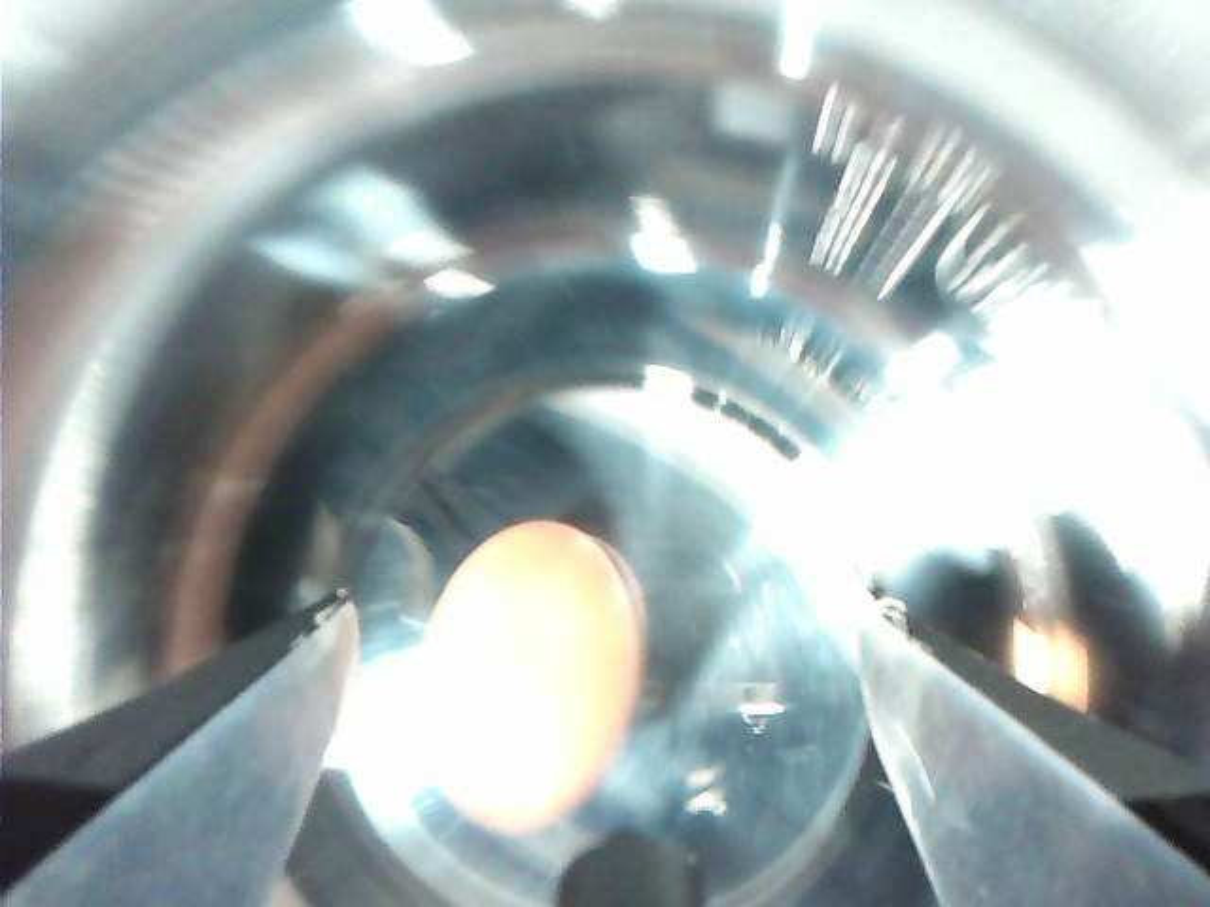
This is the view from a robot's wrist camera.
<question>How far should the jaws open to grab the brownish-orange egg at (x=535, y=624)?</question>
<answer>It's about 5.3 centimeters across.</answer>
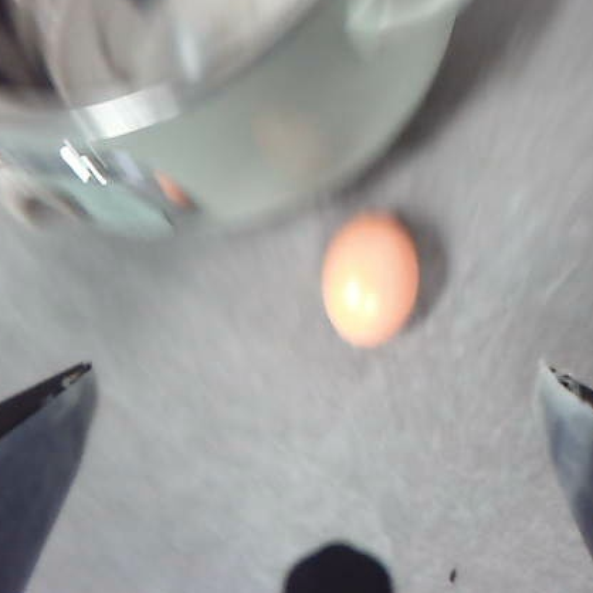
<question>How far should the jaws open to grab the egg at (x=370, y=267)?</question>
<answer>It's about 4.3 centimeters across.</answer>
